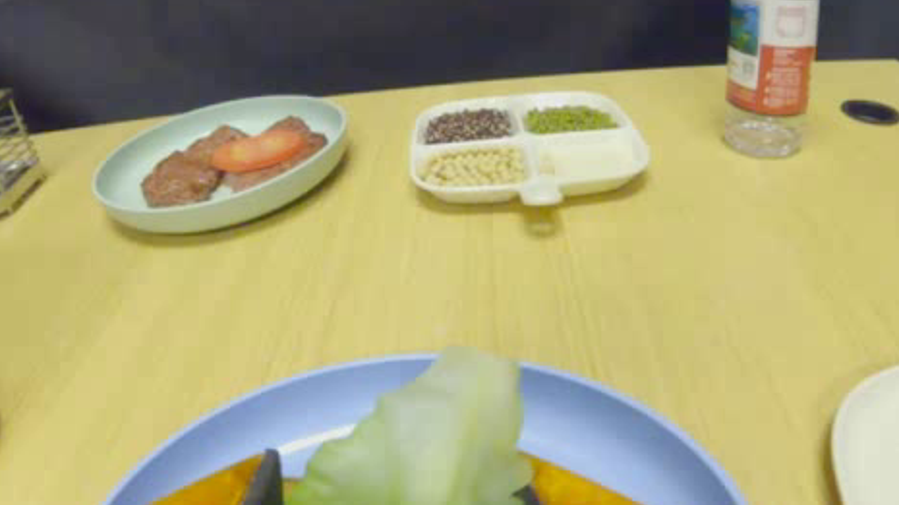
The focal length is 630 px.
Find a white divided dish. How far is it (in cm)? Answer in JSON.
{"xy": [579, 163], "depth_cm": 40.3}
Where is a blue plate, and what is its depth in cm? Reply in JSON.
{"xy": [594, 430], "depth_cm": 19.5}
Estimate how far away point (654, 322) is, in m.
0.268
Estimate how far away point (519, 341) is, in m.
0.271
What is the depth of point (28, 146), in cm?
51.6
